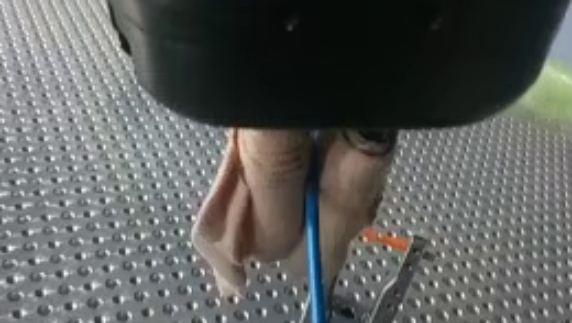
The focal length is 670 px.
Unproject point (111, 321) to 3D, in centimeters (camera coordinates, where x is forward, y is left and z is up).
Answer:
(38.4, 10.2, -9.4)

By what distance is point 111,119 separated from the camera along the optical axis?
1.888ft

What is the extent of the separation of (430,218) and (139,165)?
0.244 metres

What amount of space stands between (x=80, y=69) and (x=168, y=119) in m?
0.112

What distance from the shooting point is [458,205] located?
594 mm

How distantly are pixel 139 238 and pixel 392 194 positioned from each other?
232 millimetres

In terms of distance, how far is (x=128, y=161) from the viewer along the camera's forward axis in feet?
1.738

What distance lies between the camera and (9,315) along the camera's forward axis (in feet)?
1.215

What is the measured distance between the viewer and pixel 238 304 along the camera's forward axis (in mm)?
422

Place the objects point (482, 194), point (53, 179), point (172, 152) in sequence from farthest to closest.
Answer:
1. point (482, 194)
2. point (172, 152)
3. point (53, 179)

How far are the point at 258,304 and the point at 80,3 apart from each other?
49.9 centimetres

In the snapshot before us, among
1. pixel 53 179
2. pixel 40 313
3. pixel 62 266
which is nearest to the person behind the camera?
pixel 40 313

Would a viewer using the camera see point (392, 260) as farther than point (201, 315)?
Yes

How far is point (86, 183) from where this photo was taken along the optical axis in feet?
1.613

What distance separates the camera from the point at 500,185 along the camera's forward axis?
643 millimetres

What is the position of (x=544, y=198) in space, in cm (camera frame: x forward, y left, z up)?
(64.3, -24.5, -3.6)

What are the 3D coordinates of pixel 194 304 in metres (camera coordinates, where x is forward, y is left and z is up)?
(0.413, 0.057, -0.090)

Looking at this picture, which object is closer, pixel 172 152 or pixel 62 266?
pixel 62 266

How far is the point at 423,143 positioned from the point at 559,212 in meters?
0.142

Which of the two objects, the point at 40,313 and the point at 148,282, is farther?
the point at 148,282

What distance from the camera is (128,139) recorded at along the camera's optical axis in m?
0.557

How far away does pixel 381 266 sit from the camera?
0.491 m

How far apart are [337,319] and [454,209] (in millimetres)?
353
